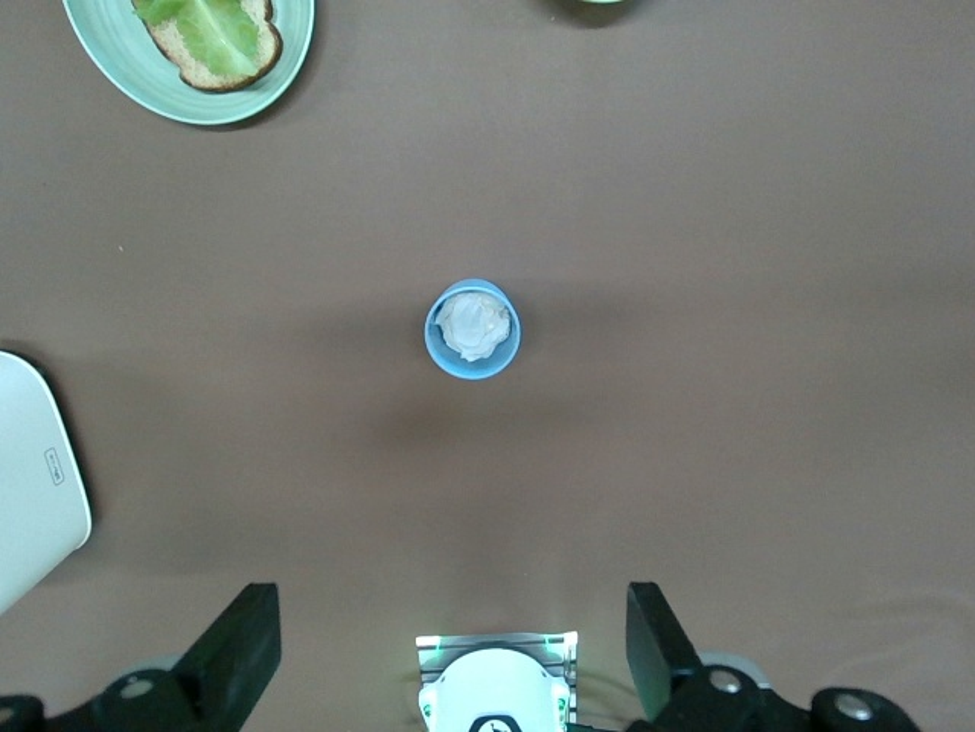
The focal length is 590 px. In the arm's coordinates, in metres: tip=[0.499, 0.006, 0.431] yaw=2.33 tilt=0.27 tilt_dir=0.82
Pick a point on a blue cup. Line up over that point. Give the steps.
Blue cup: at (445, 357)
Where the gripper would land: (472, 292)
Gap right in the picture ≈ -0.025 m
Gap up in the picture ≈ -0.053 m
Picture right, in the arm's axes = (cos(yaw), sin(yaw)) = (cos(2.33), sin(2.33)) = (-0.688, 0.725)
Picture up, in the arm's axes = (-sin(yaw), cos(yaw)) = (-0.725, -0.688)
Move = gap right × picture right + gap up × picture up = -0.025 × (-0.688, 0.725) + (-0.053) × (-0.725, -0.688) = (0.056, 0.018) m
New position = tip + move = (0.499, 0.006) + (0.056, 0.018) = (0.555, 0.024) m
Length of the move = √(0.056² + 0.018²) = 0.059 m
Lined up before moving (within 0.02 m)? 0.059 ≥ 0.02, so no
